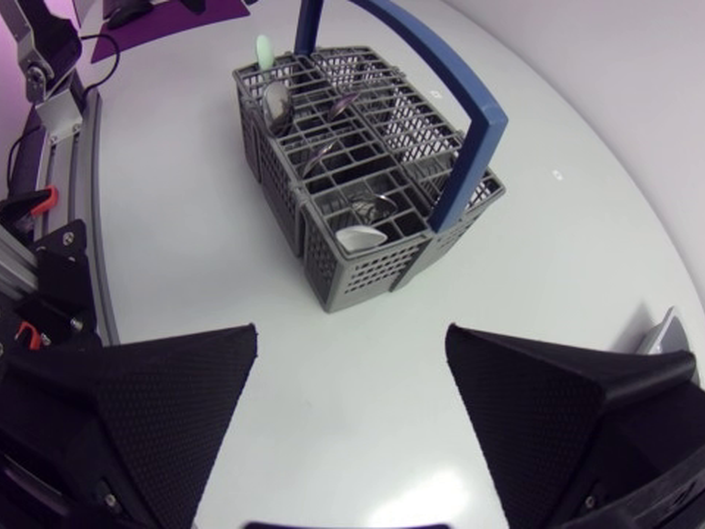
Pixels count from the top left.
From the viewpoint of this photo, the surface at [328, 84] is 25.9 centimetres away.
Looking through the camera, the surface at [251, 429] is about 24.6 centimetres away.
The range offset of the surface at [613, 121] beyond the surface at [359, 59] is 21.3 centimetres.
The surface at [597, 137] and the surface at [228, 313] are 75.5 centimetres apart.
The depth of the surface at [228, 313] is 28.4 centimetres.
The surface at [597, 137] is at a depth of 53.8 centimetres.
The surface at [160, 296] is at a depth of 27.8 centimetres.
